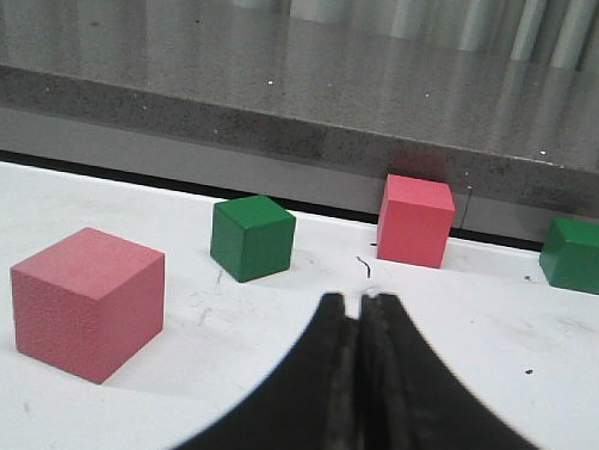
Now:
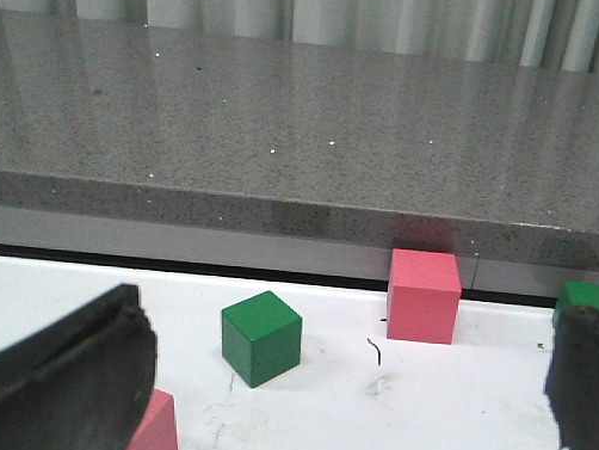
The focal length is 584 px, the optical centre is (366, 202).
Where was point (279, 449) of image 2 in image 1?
[267, 332]
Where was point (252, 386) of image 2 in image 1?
[240, 281]
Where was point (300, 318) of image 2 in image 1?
[293, 217]
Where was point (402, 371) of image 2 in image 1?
[391, 284]
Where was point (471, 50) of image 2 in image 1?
[464, 42]
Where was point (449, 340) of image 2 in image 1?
[438, 265]
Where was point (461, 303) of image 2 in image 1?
[450, 238]
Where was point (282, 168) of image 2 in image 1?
[280, 95]
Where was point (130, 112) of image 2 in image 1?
[128, 41]
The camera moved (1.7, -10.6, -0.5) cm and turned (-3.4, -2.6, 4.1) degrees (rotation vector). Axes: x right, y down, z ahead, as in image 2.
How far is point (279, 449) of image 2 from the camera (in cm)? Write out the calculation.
Match in image 1: (267, 332)
Lens distortion: small
With the camera's turn undone = (267, 332) rotated by (3.4, 2.6, -4.1) degrees = (303, 301)
Disparity in y = 301 - 449 = -148 px
Pixels from centre = 301 - 202 = 99 px
Depth = (focal length × move down - pixels from centre × move ahead) / disparity = (584 × (-10.6) - 99 × (-0.5)) / (-148) = (-6190.4 - (-49.5)) / (-148) = -6140.9 / (-148) = 41.5 cm
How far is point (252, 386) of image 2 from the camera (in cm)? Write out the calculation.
Match in image 1: (240, 281)
Lens distortion: small
With the camera's turn undone = (240, 281) rotated by (3.4, 2.6, -4.1) degrees = (273, 253)
Disparity in y = 253 - 386 = -133 px
Pixels from centre = 253 - 202 = 51 px
Depth = (focal length × move down - pixels from centre × move ahead) / disparity = (584 × (-10.6) - 51 × (-0.5)) / (-133) = (-6190.4 - (-25.5)) / (-133) = -6164.9 / (-133) = 46.4 cm
